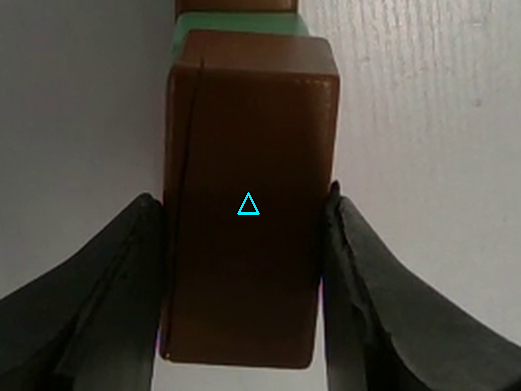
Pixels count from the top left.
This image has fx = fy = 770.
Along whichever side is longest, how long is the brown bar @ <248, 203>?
63 millimeters
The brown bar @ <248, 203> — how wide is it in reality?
27 millimeters
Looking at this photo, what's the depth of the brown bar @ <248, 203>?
136 millimeters
